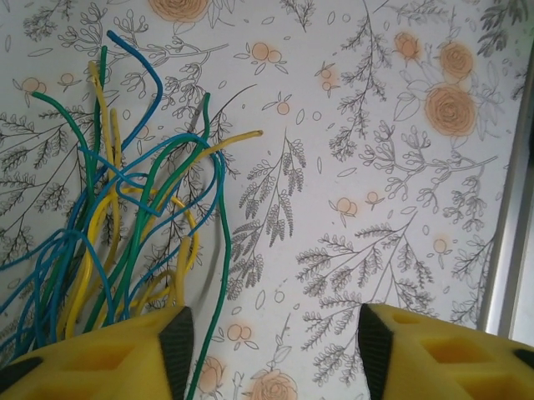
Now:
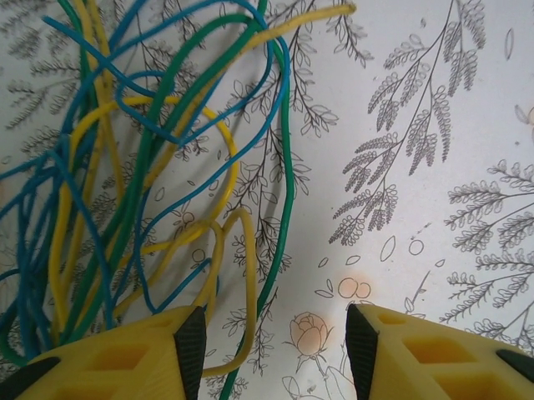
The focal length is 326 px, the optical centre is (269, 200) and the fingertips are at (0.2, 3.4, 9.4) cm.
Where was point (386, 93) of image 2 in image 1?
[250, 195]
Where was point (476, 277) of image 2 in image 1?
[320, 313]
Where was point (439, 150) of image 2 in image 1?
[287, 229]
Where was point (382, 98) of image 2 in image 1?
[248, 198]
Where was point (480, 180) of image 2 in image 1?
[314, 247]
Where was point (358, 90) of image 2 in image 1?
[232, 193]
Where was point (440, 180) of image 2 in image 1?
[290, 249]
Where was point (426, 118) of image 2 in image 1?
[277, 210]
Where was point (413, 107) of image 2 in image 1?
[267, 203]
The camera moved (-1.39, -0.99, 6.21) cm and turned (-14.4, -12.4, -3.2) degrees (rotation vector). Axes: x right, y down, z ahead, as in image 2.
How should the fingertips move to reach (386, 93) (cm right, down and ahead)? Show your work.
Same point in image 1: (250, 195)
Lens distortion: small
Corrected for the turn = (250, 195) rotated by (14.4, 12.4, 3.2) degrees = (325, 111)
Shift in x = 325 - 386 = -61 px
Pixels from centre = 325 - 269 = 56 px
Depth = (focal length · move right - pixels from centre · move ahead) / shift = (326 · (-1.39) - 56 · 6.21) / (-61) = (-453.14 - 347.76) / (-61) = -800.9 / (-61) = 13.1 cm
Right of the camera = (x - centre x) · depth / focal length = (386 - 269) · 13.1 / 326 = 4.7 cm
Down from the camera = (y - centre y) · depth / focal length = (93 - 200) · 13.1 / 326 = -4.3 cm
From the fingertips = (right, down, depth) - fingertips = (4.7, -4.3, 13.1) - (0.2, 3.4, 9.4) = (4.5, -7.7, 3.7) cm
If I closed now, would that point be between the fingertips? no
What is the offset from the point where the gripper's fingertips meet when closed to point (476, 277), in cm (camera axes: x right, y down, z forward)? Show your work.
Same point in image 1: (320, 313)
Lens distortion: small
Corrected for the turn = (320, 313) rotated by (14.4, 12.4, 3.2) degrees = (387, 235)
Shift in x = 387 - 476 = -89 px
Pixels from centre = 387 - 269 = 118 px
Depth = (focal length · move right - pixels from centre · move ahead) / shift = (326 · (-1.39) - 118 · 6.21) / (-89) = (-453.14 - 732.78) / (-89) = -1185.92 / (-89) = 13.3 cm
Right of the camera = (x - centre x) · depth / focal length = (476 - 269) · 13.3 / 326 = 8.4 cm
Down from the camera = (y - centre y) · depth / focal length = (277 - 200) · 13.3 / 326 = 3.1 cm
From the fingertips = (right, down, depth) - fingertips = (8.4, 3.1, 13.3) - (0.2, 3.4, 9.4) = (8.2, -0.3, 3.9) cm
If I closed now, would that point be between the fingertips? no
